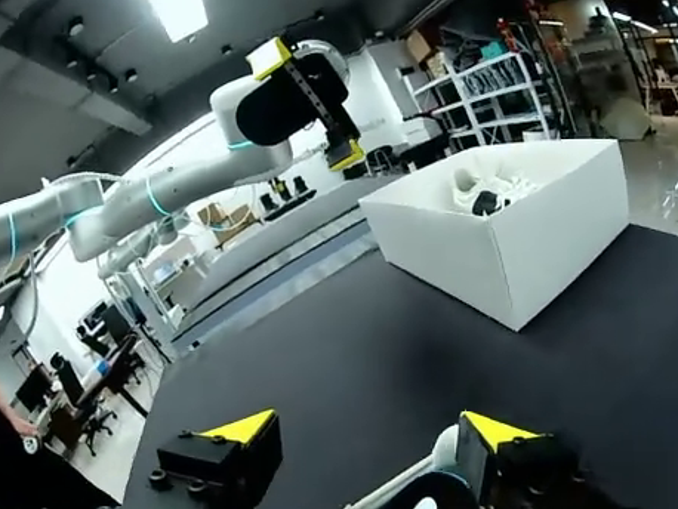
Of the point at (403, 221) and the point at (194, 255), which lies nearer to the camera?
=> point at (403, 221)
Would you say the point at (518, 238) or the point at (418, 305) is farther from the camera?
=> point at (418, 305)
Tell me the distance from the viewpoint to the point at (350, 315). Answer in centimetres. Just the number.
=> 51.6
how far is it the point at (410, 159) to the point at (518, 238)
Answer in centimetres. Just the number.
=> 316.3
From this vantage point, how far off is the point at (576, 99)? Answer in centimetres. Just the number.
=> 245.3
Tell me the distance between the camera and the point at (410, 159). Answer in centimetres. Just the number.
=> 319.7
